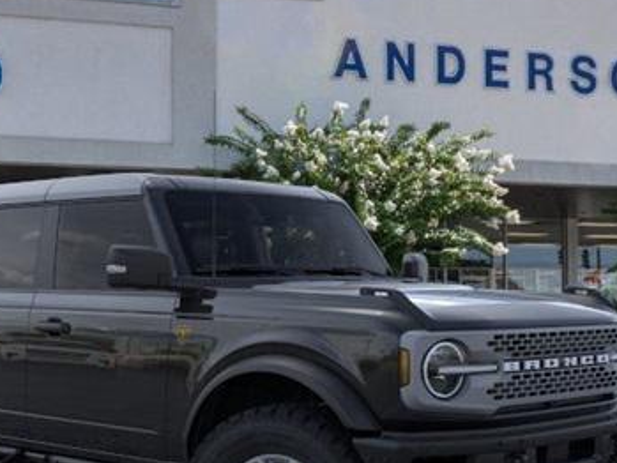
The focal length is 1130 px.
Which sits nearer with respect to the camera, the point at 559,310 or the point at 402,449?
the point at 402,449

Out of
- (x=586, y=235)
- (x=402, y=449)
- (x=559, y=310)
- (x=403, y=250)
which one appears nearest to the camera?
(x=402, y=449)

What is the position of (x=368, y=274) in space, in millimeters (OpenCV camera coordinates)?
(342, 248, 6475)

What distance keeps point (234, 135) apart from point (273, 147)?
46.0 inches

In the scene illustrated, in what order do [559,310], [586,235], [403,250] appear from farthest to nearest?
[586,235]
[403,250]
[559,310]

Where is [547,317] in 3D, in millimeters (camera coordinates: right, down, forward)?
(1125, 406, 5377)

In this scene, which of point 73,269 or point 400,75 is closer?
point 73,269

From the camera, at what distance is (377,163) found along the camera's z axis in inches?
787

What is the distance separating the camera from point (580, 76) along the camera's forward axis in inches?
985

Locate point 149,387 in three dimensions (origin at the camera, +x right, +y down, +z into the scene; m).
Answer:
(-0.81, 0.79, 5.68)

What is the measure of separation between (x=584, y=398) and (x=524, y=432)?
67cm

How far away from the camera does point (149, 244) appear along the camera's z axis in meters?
5.99

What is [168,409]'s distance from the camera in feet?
18.3

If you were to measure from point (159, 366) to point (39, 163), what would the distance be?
15.5 metres

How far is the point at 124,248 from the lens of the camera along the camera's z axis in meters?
5.37

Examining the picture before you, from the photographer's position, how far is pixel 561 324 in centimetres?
542

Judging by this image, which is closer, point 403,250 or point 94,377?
point 94,377

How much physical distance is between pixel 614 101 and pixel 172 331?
21319 mm

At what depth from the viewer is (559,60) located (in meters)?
24.9

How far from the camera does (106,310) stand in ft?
19.6

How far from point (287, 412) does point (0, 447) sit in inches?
91.1

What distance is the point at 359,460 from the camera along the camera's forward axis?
4.90 metres

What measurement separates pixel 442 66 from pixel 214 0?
16.5 feet
